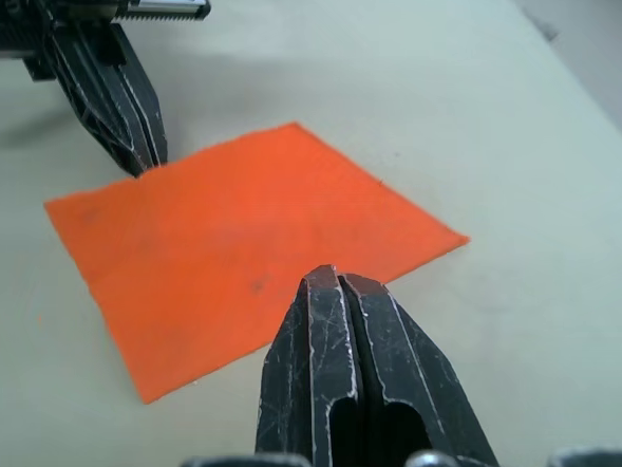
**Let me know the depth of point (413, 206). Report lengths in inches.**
7.8

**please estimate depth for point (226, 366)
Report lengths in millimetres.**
145

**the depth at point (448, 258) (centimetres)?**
18.7

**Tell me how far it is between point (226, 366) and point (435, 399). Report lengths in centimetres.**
10.0

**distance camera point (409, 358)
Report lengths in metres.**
0.065

